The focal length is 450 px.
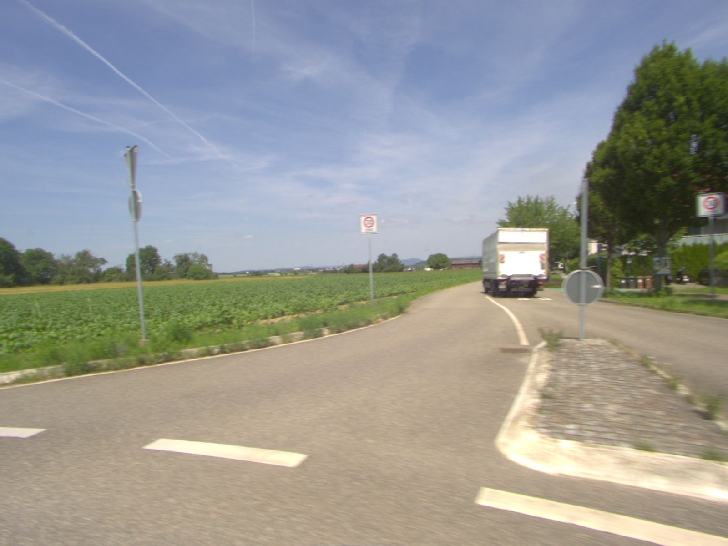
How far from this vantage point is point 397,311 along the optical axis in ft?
49.8

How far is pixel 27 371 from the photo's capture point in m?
6.68

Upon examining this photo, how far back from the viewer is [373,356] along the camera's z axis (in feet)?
25.7

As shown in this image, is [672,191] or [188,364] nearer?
[188,364]

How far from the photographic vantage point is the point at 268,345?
9156 millimetres

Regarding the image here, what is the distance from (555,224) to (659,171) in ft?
70.0

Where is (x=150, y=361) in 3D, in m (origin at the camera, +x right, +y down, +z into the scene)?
(-3.68, 1.47, 7.53)

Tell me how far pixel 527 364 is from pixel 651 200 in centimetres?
1420

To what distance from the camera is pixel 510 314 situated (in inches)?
592

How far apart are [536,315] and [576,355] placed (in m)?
8.24

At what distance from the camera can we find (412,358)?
7581 millimetres

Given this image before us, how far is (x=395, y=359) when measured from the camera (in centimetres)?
756

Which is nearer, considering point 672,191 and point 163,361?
point 163,361

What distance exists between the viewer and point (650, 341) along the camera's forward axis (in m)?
8.96

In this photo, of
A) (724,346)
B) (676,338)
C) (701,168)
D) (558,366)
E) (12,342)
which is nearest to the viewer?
(558,366)

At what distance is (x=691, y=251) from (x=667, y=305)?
27.7 meters

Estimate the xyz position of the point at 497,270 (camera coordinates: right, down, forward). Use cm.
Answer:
(718, -13, 2438)

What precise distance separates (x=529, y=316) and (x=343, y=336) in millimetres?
6946

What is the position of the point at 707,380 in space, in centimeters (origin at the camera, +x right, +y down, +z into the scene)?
(443, 134, 593)

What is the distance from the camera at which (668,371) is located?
613 cm

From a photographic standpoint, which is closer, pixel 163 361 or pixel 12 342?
pixel 163 361

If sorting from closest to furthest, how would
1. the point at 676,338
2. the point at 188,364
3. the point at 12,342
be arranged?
the point at 188,364 < the point at 676,338 < the point at 12,342

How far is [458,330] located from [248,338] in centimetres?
515
